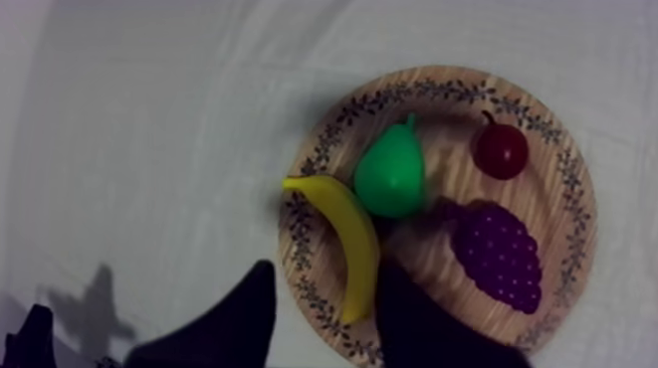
(1) Q: distance between the point at (549, 205) and the point at (497, 154) (cm)? Tell me briefly.
Solution: The distance is about 8.1 cm.
(2) Is the pear at (391, 175) more than 17 cm from where the picture was taken?
Solution: Yes.
(3) Distance of the point at (358, 282) relative to the banana at (345, 240) (cm)? Tell me briefly.
Solution: I'd say 4.0 cm.
(4) How far off is the banana at (345, 240) from whoever took this picture (cm)? Tell me briefly.
Solution: Close to 34.0 cm.
(5) Distance of the point at (138, 270) from the lens (cm)? Tell me briefly.
Solution: It's roughly 44.3 cm from the lens.
(6) I need to know which of the point at (497, 154) and the point at (241, 76) is farther from the camera. Tell me briefly.
Solution: the point at (241, 76)
(7) Range to the point at (12, 130) (cm)? Tell me briefly.
Solution: The depth is 54.9 cm.
